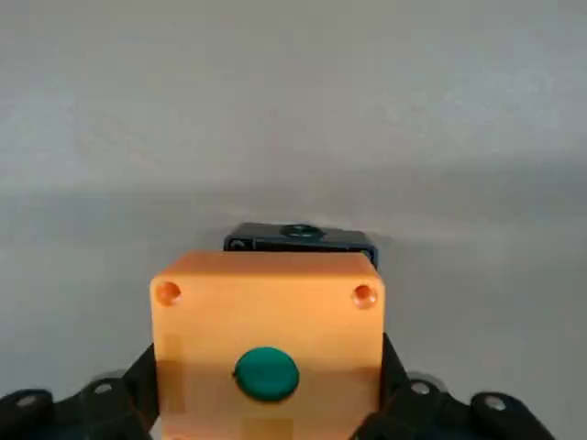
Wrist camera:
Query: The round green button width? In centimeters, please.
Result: It's about 2.1cm across.
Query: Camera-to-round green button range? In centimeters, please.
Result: 11.6cm.
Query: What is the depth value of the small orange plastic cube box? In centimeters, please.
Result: Depth: 11.2cm.
